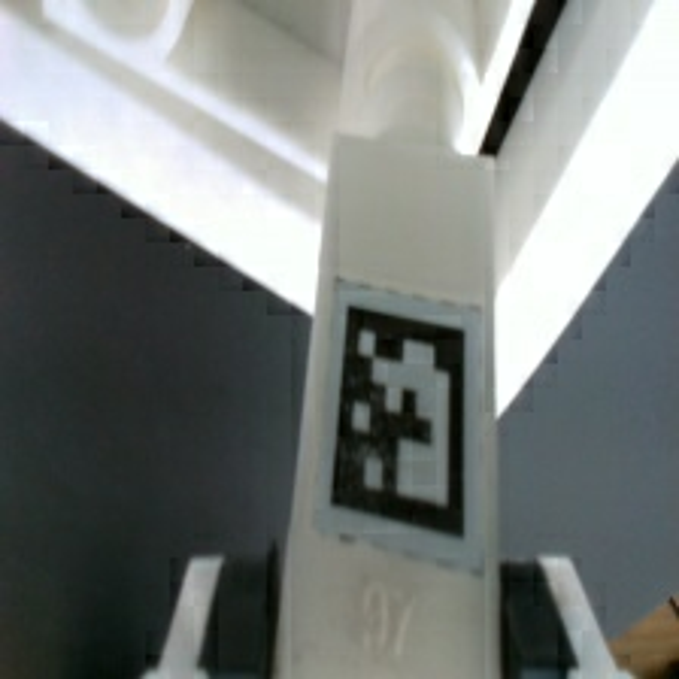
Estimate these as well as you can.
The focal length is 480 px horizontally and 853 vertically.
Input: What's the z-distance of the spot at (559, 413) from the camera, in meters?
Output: 0.196 m or so.
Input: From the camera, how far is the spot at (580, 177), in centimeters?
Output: Estimated at 11.4 cm.
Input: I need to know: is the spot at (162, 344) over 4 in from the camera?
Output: yep
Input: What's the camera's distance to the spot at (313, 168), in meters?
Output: The camera is 0.124 m from the spot at (313, 168).
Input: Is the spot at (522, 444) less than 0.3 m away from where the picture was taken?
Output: yep
